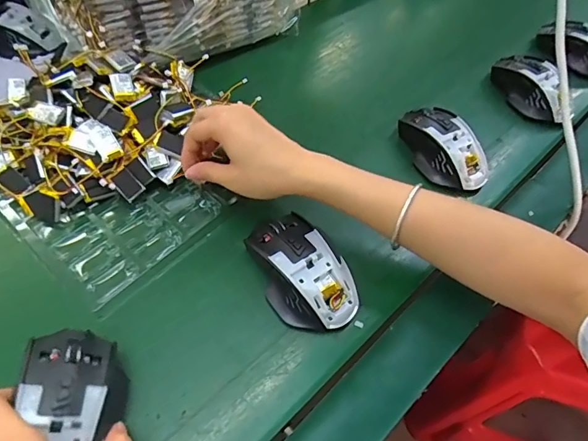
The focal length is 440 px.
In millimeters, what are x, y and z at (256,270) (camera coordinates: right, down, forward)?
(-34, 45, 398)

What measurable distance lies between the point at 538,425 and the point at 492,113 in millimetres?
908

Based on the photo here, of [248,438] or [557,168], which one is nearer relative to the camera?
[248,438]

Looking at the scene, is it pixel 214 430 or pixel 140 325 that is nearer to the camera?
pixel 214 430

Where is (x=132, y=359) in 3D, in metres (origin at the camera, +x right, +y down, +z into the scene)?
(-0.129, 0.111, 0.352)

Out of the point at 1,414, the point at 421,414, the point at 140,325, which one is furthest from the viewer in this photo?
the point at 421,414

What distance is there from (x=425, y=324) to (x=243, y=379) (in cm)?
15.9

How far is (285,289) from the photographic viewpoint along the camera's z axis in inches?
14.50

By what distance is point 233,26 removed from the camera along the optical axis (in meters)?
0.549

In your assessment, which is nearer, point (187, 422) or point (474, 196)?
point (187, 422)

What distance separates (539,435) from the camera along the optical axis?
1.098 metres

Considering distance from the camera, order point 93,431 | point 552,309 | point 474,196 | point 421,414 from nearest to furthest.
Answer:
point 93,431 < point 552,309 < point 474,196 < point 421,414

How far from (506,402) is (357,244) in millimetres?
589

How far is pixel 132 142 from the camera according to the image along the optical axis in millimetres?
436

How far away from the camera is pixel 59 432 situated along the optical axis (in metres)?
0.279

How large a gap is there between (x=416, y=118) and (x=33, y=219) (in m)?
0.407

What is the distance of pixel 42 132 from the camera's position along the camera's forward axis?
431 mm

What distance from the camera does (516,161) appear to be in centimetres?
50.7

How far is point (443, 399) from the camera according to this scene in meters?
0.930

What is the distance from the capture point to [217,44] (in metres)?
0.550

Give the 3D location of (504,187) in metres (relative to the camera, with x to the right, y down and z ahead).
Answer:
(0.231, -0.036, 0.486)

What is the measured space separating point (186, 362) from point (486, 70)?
20.59 inches

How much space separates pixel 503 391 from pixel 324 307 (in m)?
0.621
